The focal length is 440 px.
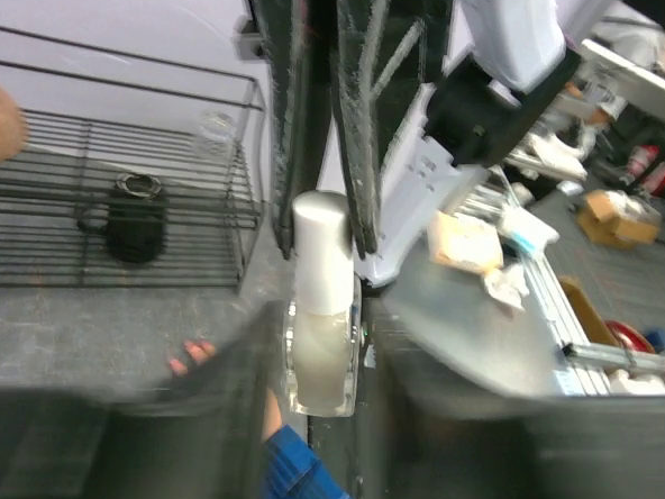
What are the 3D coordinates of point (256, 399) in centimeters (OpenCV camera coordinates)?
(-1.9, 3.7, 10.8)

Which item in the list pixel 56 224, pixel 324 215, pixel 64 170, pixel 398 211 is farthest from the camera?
pixel 64 170

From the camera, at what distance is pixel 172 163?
79.0cm

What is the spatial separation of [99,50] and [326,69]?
71.6 centimetres

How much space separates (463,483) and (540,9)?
1.200 ft

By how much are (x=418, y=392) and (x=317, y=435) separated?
0.52 meters

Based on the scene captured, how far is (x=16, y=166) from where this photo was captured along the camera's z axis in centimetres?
67.0

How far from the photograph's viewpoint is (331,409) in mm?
130

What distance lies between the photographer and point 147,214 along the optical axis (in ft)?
1.88

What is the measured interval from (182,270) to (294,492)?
1.155ft

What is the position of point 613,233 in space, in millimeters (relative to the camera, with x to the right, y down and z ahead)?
(1895, -109, 2954)

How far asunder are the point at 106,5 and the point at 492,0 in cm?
58.1

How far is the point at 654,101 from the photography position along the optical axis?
0.98 metres

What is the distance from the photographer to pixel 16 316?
0.53m

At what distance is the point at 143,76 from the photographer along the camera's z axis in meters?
0.71

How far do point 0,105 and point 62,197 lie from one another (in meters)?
0.17

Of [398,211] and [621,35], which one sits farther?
[621,35]

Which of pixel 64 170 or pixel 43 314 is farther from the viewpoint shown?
pixel 64 170

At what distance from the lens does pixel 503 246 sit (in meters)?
1.01

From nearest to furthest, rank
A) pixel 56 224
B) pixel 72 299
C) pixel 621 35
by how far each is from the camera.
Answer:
1. pixel 72 299
2. pixel 56 224
3. pixel 621 35

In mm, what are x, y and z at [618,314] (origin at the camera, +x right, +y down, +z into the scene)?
(1652, 374, 2529)

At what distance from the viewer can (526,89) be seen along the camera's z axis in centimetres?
39.6

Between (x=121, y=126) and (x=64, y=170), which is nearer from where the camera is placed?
(x=64, y=170)
